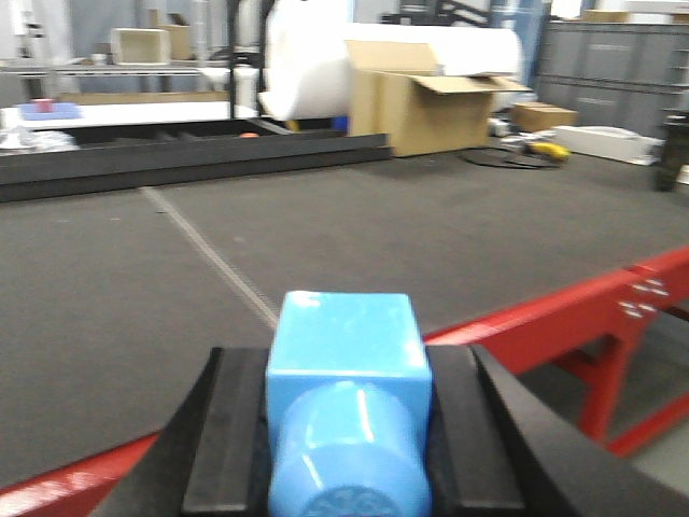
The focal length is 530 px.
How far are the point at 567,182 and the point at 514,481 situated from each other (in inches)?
63.31

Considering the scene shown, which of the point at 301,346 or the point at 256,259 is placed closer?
the point at 301,346

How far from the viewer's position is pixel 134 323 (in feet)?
2.388

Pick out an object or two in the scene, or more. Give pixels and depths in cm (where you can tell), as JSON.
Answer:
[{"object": "open cardboard box", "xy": [419, 97], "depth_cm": 163.8}, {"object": "big white roll", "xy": [311, 66]}, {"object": "light blue block", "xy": [348, 377], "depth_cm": 9.5}]

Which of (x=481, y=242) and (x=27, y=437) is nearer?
(x=27, y=437)

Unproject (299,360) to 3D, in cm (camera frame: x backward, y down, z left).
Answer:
(-9.7, 2.1, 0.8)

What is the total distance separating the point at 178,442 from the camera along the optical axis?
0.293ft

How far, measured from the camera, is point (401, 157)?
5.619ft

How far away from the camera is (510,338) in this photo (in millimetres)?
784

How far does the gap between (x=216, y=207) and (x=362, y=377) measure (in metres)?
1.129

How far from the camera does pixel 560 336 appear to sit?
87.3 cm

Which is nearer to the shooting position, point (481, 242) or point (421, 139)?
point (481, 242)

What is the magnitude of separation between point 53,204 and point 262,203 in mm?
440

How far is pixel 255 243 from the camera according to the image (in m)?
1.008

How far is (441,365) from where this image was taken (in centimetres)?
10.5

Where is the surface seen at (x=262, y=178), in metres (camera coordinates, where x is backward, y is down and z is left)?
(-1.432, -0.177, 0.219)

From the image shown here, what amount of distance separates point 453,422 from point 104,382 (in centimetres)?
60.6

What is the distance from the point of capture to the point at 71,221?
1063mm
